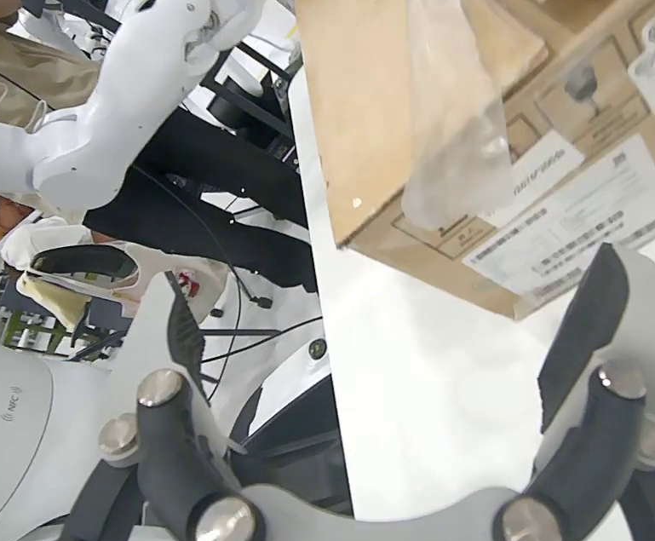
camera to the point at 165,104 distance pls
The camera is 47.0cm from the point at 165,104.

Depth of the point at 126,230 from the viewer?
It's roughly 100.0cm from the lens.

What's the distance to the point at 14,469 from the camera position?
It's about 46.2cm away.

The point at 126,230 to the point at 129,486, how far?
Straight line: 101.4cm.

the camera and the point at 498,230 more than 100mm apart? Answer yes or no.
Yes

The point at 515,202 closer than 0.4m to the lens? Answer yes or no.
Yes

